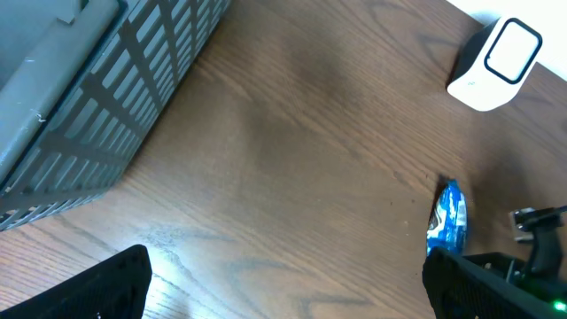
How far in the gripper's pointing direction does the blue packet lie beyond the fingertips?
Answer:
28.0 cm.
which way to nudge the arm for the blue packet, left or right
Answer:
Right.
